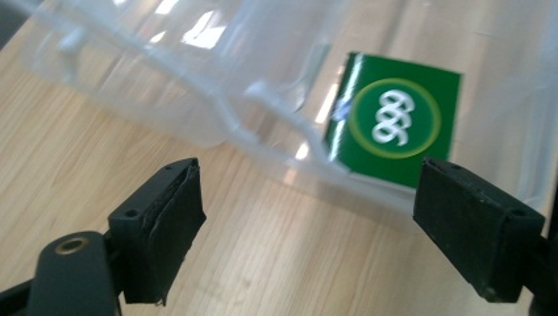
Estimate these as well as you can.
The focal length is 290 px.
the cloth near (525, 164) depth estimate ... not in frame
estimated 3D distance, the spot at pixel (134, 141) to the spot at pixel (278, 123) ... 5.9 in
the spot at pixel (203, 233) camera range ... 10.0 in
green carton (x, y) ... (395, 125)
